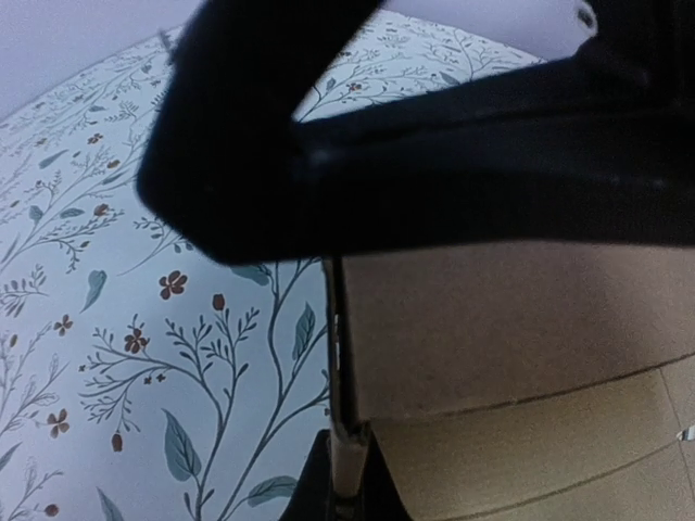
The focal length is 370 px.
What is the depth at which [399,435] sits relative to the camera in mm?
138

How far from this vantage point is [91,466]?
116 mm

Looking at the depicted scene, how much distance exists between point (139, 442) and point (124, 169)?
198mm

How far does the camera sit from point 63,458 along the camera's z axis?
0.378ft

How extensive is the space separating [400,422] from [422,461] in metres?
0.019

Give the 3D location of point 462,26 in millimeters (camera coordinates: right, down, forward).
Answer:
(192, -372, 504)

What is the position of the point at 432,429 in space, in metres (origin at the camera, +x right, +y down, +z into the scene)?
(0.037, 0.073, 0.141)

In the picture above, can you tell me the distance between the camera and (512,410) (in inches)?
5.85

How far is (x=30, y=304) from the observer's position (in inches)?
6.42

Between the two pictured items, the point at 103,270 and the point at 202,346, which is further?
the point at 103,270

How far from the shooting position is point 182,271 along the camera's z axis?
0.600 feet

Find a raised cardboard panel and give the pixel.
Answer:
[510,347]

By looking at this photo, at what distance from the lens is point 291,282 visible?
181mm

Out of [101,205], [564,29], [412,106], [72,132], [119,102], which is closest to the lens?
[412,106]

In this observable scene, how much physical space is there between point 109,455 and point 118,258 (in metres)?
0.111

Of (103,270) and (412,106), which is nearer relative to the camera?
(412,106)

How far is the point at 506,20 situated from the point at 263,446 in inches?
24.22

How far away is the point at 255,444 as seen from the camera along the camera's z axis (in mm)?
131
